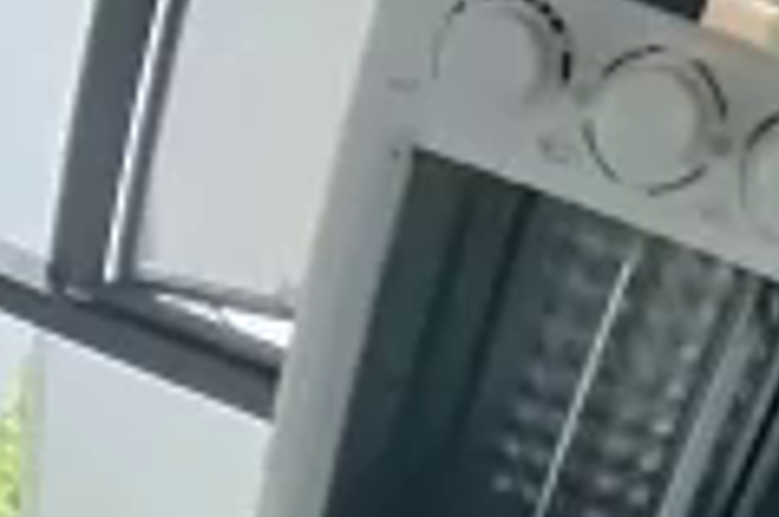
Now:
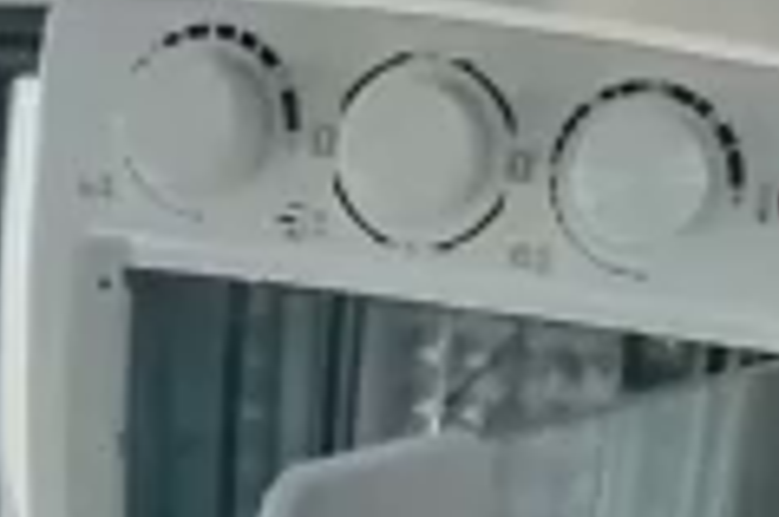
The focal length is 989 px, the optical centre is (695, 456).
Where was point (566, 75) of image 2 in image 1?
[764, 79]
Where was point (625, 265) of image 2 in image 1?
[777, 232]
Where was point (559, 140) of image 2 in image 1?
[753, 135]
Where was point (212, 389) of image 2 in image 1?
[440, 243]
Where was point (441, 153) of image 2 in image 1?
[669, 127]
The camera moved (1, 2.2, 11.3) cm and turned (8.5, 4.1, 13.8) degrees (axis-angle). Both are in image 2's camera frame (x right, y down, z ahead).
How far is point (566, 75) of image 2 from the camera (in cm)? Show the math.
Same point in image 1: (764, 79)
Lens distortion: too large to triangulate
Estimated depth ≈ 26.1 cm
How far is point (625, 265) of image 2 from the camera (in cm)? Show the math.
Same point in image 1: (777, 232)
Lens distortion: small
With the camera's turn undone = (777, 232) rotated by (-8.5, -4.1, -13.8) degrees = (668, 377)
Parallax in y = 377 − 265 = 112 px
Pixels from centre = 377 − 456 = -79 px
Depth = (focal length × move down − pixels from centre × move ahead) ÷ parallax = (989 × 2.2 − (-79) × 11.3) ÷ 112 = (2175.8 − (-892.7)) ÷ 112 = 3068.5 ÷ 112 = 27.4 cm
